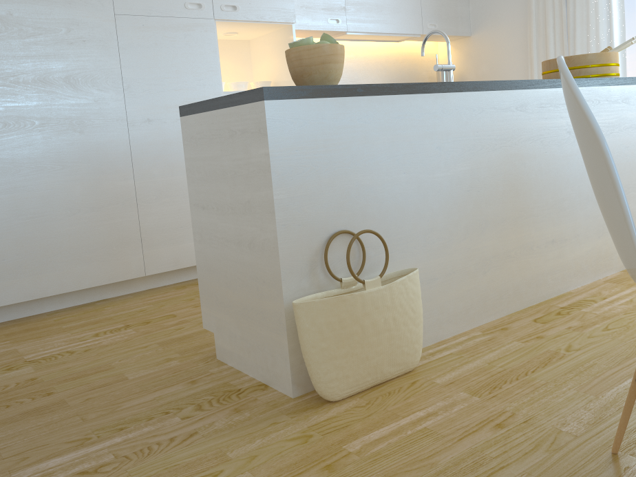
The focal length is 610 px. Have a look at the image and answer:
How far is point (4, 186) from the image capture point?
2989 millimetres

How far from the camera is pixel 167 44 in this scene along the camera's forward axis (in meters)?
3.42

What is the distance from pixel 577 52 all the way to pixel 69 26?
344 cm

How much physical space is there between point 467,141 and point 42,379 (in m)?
1.81

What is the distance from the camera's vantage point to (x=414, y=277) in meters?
2.01

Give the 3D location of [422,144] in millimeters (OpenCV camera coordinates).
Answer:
(372, -334, 2160)

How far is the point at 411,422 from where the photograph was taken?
5.53 ft

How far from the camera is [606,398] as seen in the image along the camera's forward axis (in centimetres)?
173

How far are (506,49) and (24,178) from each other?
3.82 m

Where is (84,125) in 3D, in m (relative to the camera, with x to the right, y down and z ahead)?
(-1.24, -0.60, 3.19)

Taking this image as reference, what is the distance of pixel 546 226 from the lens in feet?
8.68

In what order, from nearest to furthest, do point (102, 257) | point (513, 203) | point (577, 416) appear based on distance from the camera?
1. point (577, 416)
2. point (513, 203)
3. point (102, 257)

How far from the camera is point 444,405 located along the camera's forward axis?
1.77 m

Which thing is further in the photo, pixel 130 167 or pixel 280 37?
pixel 280 37

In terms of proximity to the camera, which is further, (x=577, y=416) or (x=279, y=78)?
(x=279, y=78)

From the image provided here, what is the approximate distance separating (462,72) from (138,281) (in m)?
3.44

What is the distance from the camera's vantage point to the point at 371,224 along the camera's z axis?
2045mm

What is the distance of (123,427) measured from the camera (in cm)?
181

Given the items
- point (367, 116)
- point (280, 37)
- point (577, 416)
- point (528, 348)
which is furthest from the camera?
point (280, 37)

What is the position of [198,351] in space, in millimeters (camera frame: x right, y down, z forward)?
(-468, 441, 2418)

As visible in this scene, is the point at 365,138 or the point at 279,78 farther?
the point at 279,78

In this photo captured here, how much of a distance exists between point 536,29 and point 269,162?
12.1 ft

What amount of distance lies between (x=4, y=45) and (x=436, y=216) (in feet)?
7.42
